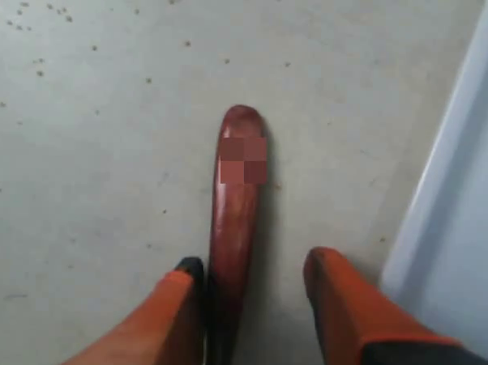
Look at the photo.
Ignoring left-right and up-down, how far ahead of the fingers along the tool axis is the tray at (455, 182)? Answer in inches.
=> Approx. 0.4 inches
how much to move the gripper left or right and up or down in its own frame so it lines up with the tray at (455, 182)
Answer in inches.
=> 2.3 inches right; 1.2 inches up
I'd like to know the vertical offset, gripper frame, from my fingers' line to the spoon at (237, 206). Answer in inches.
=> 1.1 inches up
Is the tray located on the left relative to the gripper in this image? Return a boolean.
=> False
